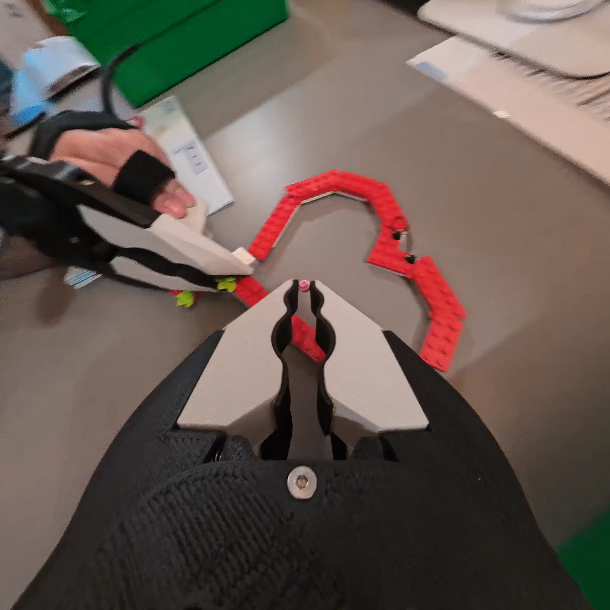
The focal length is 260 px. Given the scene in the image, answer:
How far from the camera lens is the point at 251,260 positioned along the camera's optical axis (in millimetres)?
203

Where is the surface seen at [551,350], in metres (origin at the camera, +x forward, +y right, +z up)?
(0.149, 0.143, -0.027)

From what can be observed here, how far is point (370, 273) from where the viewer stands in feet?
0.629

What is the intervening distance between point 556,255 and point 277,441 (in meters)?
0.218

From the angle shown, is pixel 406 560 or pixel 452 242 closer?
pixel 406 560

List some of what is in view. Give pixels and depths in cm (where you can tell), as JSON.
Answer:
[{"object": "green box", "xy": [185, 42], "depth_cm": 33.8}, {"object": "thin wire", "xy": [396, 234]}, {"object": "instruction booklet", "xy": [195, 155], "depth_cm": 29.2}]

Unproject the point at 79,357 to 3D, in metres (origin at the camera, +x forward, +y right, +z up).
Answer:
(0.213, -0.188, -0.044)

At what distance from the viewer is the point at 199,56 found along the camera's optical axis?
35.6 cm

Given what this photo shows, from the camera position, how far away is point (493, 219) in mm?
189

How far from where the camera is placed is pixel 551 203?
18.4cm

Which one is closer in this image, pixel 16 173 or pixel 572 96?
pixel 16 173

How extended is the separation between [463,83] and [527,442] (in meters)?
0.314

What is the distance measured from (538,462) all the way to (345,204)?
0.209 m

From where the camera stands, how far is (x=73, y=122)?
0.532 feet

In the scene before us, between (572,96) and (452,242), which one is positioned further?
(572,96)

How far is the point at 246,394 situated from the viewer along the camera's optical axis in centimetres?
7.2

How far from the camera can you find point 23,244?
0.250m

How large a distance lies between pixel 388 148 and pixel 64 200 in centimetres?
24.8
